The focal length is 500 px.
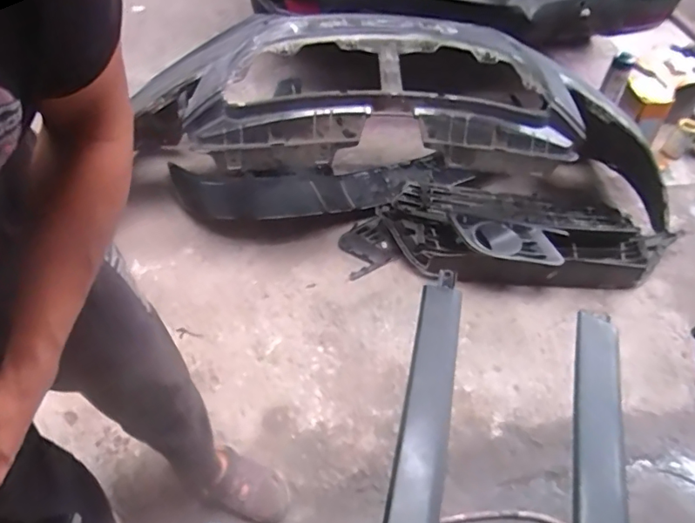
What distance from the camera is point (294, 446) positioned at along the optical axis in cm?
118.0

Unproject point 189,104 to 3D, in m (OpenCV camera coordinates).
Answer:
(-0.481, -0.479, 1.520)

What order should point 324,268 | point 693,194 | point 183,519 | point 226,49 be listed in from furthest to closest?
1. point 693,194
2. point 324,268
3. point 226,49
4. point 183,519

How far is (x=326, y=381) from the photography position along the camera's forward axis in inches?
49.90

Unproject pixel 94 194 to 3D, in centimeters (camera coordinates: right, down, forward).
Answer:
(-21.3, -5.6, 42.1)

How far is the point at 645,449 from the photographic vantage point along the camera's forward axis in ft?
3.971

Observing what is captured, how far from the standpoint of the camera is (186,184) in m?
1.530

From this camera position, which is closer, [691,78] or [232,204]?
[232,204]

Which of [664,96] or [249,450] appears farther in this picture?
[664,96]

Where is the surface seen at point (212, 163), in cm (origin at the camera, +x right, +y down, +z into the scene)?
(-42.4, -30.7, 156.1)

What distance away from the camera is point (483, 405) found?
48.52 inches

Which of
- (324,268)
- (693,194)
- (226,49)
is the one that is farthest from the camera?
(693,194)

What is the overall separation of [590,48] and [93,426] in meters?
2.257

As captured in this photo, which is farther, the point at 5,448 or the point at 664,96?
the point at 664,96

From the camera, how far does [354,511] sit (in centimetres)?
110.0

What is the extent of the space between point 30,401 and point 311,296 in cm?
96.4

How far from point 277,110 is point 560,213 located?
93.7 centimetres

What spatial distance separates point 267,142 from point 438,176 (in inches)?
23.64

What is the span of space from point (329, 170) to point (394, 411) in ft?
2.438

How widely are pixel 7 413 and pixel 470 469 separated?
1.019 metres

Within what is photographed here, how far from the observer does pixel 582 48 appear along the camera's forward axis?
6.936 ft

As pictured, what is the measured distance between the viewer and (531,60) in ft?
4.191

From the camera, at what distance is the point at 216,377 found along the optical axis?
1.254 m
